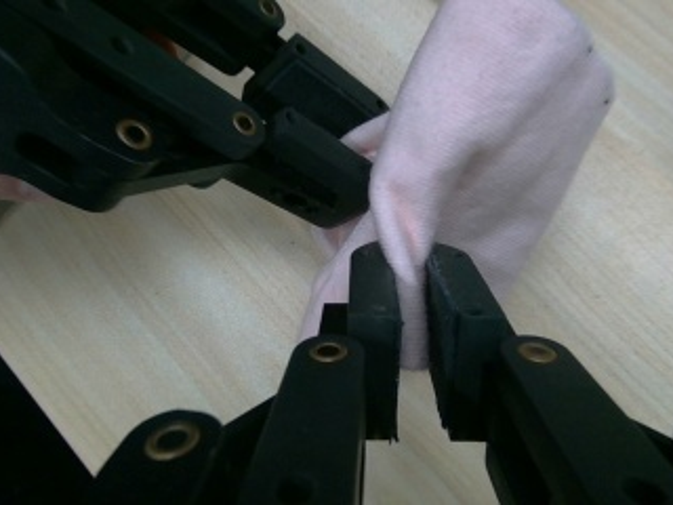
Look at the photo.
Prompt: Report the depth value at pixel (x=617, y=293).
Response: Approx. 13cm

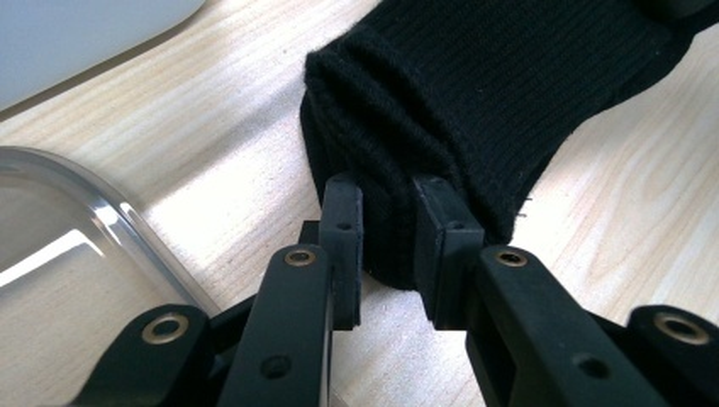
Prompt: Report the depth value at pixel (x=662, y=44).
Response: Approx. 11cm

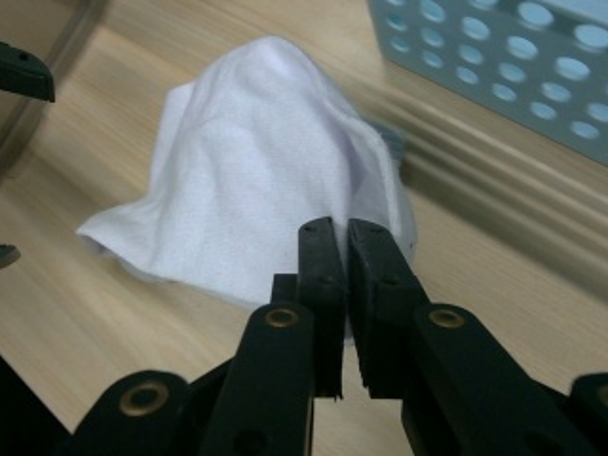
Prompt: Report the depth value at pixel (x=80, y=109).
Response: Approx. 24cm

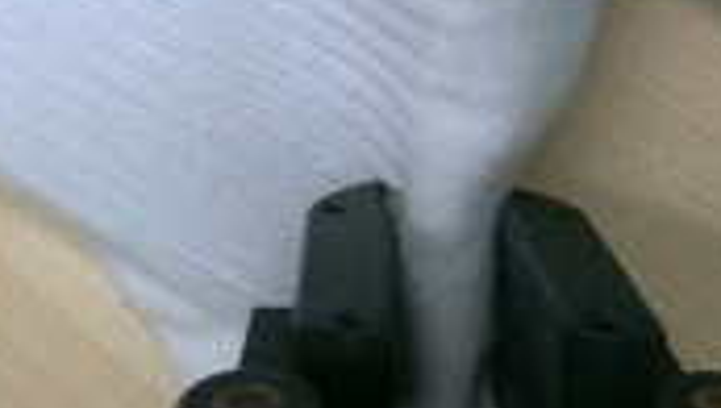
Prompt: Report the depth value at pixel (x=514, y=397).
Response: Approx. 8cm

